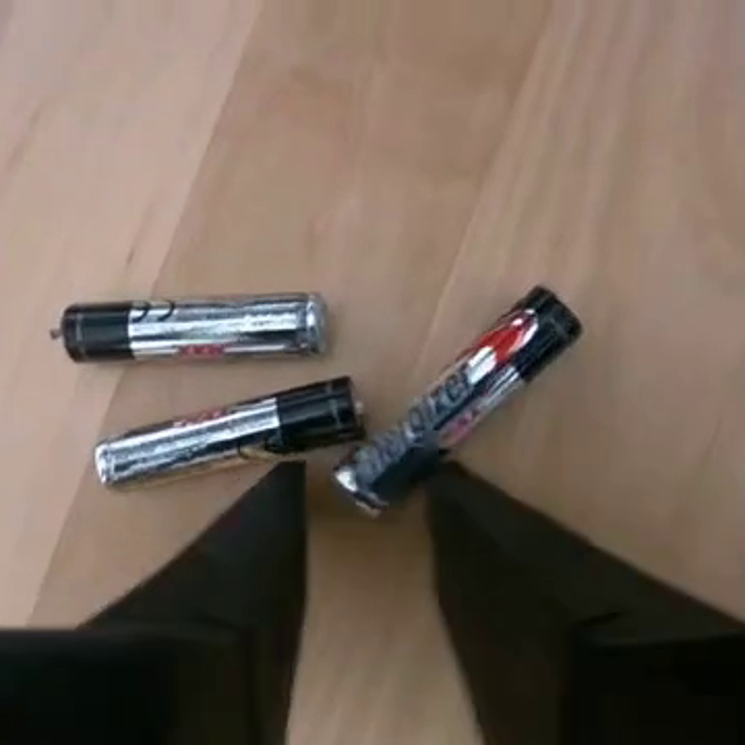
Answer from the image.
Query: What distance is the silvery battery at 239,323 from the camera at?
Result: About 9.7 centimetres
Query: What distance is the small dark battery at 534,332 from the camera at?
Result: About 9.0 centimetres
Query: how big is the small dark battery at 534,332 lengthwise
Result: About 3.9 centimetres
